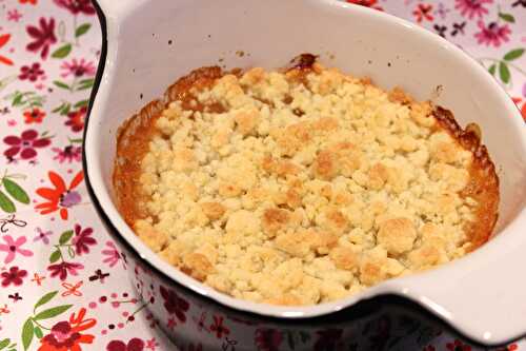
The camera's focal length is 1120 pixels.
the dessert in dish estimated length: 14 cm.
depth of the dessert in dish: 40 cm.
